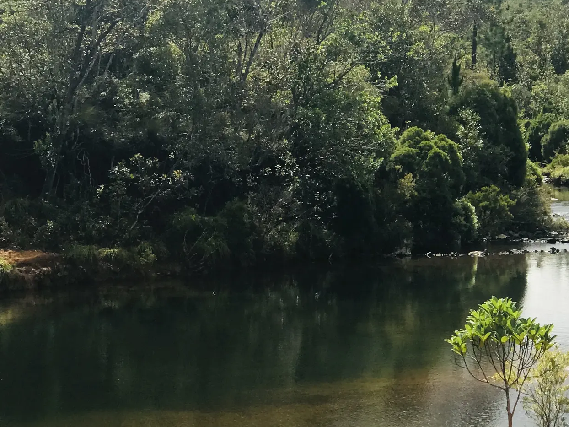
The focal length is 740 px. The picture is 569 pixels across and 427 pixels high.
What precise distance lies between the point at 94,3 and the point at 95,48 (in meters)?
1.94

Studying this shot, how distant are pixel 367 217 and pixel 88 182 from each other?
13.5m

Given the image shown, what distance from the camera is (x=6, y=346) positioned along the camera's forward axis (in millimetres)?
23033

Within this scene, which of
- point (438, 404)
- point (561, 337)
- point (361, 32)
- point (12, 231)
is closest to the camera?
point (438, 404)

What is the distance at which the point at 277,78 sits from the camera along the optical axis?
36.2m

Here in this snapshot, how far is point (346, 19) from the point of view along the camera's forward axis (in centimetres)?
4216

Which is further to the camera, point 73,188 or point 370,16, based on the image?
point 370,16

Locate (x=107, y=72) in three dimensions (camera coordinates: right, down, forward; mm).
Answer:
(-8447, -6744, 35557)

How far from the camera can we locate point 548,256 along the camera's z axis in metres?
36.2

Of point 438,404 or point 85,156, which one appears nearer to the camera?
point 438,404

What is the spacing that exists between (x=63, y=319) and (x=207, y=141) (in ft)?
35.8

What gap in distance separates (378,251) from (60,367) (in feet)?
66.3

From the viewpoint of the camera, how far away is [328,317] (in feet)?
87.5

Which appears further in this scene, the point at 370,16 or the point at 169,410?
the point at 370,16

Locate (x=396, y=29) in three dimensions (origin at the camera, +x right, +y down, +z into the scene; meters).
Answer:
(6.95, -11.40, 45.36)

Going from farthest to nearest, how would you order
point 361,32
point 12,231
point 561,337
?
point 361,32 → point 12,231 → point 561,337

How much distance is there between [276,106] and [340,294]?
10229 millimetres

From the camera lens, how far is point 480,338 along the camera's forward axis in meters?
11.2

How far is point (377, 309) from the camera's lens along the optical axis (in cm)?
2773

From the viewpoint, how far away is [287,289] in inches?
1233

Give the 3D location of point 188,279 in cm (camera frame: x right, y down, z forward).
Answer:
(-425, 291, 3282)

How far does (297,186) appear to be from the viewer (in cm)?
3527

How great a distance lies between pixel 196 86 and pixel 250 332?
1397cm
